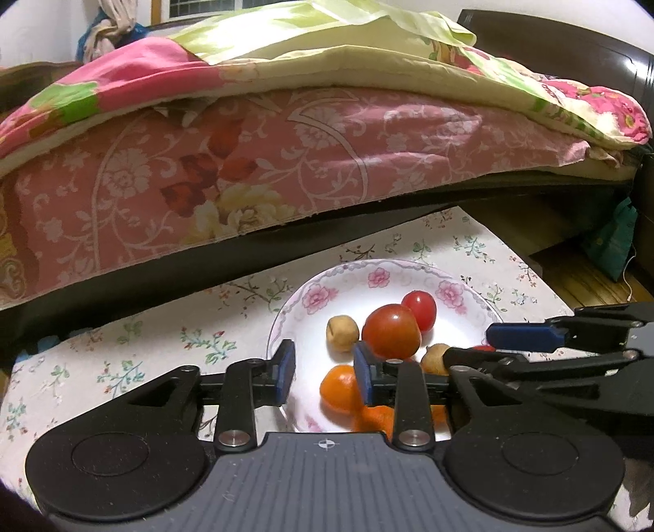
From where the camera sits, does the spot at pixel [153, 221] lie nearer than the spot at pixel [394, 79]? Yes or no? Yes
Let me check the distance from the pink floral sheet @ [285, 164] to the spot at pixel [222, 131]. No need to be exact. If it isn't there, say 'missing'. 6 centimetres
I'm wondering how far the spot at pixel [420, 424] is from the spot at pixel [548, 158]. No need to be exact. 49 centimetres
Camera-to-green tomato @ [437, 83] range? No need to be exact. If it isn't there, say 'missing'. missing
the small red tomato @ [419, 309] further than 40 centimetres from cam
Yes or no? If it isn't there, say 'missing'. No
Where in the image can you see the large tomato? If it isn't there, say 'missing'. [390, 330]
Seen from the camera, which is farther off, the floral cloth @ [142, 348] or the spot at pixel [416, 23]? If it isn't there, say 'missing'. The spot at pixel [416, 23]
